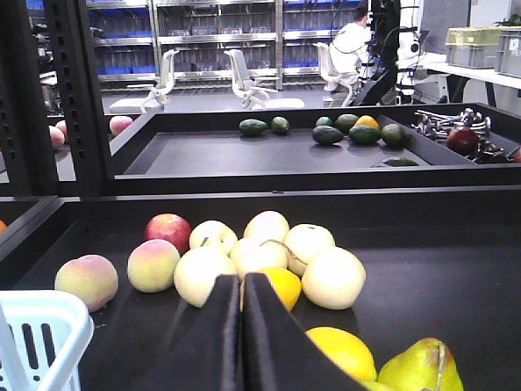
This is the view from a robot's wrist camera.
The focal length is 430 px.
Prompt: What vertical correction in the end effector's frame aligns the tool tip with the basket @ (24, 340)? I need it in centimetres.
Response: down: 17.4 centimetres

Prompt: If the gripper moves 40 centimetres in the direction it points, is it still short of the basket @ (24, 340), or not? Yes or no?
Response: no

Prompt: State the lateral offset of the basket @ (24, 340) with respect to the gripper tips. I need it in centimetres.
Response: left: 17.8 centimetres

